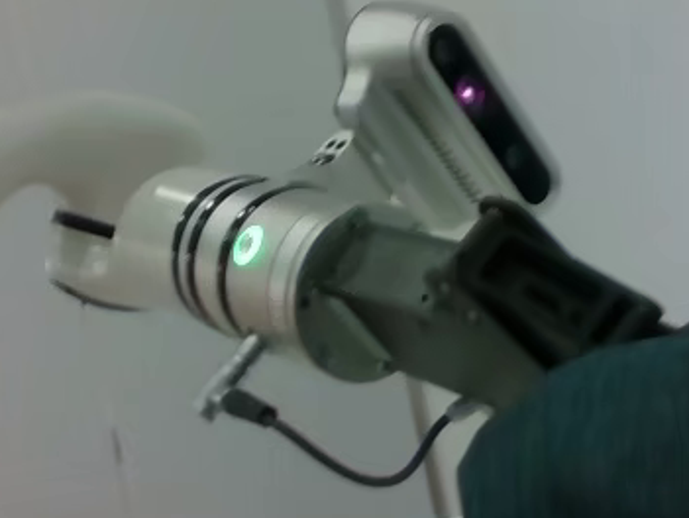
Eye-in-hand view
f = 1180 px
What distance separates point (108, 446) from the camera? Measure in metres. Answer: 1.48m.
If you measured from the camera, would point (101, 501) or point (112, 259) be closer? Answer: Point (112, 259).
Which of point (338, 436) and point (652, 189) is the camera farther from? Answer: Point (338, 436).
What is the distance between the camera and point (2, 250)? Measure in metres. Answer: 1.46m.
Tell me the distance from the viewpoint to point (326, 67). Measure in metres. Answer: 1.51m.
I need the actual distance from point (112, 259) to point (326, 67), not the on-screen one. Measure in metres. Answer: 1.02m.
